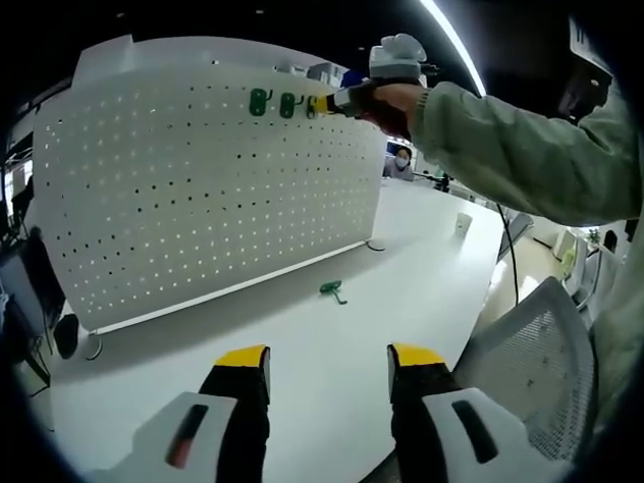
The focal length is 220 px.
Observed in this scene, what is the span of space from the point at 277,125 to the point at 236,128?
6.8 centimetres

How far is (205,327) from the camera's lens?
0.901 feet

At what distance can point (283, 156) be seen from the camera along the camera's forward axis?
33.0 centimetres

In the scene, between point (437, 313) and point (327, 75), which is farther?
point (327, 75)

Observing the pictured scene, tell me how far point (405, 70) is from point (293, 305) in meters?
0.383

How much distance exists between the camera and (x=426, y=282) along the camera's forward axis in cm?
43.5

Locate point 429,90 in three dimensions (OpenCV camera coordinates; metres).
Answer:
(0.119, -0.171, 0.176)

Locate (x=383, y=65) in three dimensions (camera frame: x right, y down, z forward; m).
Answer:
(0.075, -0.219, 0.193)

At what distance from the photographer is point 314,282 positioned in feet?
1.347

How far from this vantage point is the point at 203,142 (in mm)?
237

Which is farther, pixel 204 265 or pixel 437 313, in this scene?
pixel 437 313

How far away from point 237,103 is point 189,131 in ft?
0.259

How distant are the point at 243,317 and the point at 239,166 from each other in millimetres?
230

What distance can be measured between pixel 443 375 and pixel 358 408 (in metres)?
0.184

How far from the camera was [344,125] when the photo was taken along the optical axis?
382 millimetres

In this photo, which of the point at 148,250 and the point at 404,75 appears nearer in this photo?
the point at 404,75

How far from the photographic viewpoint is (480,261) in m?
0.549

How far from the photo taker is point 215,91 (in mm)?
212

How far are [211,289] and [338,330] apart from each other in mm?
224

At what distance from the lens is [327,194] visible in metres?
0.428

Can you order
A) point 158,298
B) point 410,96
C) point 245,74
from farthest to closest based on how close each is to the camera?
point 158,298 > point 245,74 > point 410,96

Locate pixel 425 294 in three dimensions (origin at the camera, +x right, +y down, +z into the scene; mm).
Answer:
(211, 108, 395)

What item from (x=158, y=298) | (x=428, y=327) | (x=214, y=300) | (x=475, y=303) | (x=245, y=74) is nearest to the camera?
(x=245, y=74)
